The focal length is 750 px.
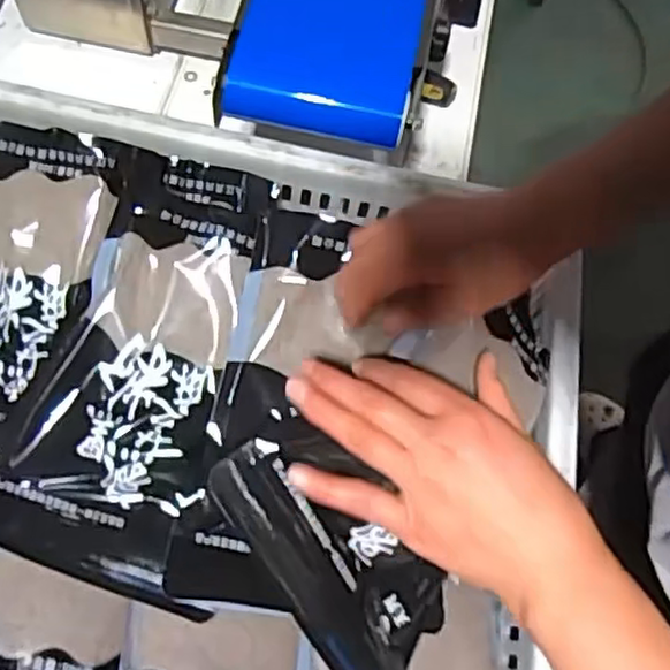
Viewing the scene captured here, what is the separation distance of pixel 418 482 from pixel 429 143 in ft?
1.347

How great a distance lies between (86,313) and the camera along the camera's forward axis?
51.3 cm

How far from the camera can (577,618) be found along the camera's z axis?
1.268ft

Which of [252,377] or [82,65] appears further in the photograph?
[82,65]

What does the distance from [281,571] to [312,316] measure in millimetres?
154

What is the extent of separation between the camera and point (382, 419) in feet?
1.339

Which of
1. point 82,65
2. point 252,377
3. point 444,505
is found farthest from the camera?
point 82,65

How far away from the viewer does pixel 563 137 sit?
5.225 feet

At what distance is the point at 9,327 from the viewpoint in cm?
52.8

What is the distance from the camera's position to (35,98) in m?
0.569

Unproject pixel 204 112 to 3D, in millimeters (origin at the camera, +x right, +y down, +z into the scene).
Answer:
(-131, -223, 718)

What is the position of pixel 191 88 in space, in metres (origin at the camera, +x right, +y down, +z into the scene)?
(-0.144, -0.248, 0.715)

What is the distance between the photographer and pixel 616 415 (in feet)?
4.314

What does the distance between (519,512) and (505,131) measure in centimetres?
134.8

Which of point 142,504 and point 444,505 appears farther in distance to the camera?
point 142,504

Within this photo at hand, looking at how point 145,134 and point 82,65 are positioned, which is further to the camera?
point 82,65

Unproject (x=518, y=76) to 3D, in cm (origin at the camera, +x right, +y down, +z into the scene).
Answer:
(41.2, -58.4, 163.3)

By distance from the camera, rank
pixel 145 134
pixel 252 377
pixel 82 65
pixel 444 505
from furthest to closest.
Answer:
pixel 82 65, pixel 145 134, pixel 252 377, pixel 444 505

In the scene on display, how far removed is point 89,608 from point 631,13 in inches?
65.65

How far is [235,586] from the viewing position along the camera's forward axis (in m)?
0.491

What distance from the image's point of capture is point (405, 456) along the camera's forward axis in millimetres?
406

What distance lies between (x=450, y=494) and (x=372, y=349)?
0.143m

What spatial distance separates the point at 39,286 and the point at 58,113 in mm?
153
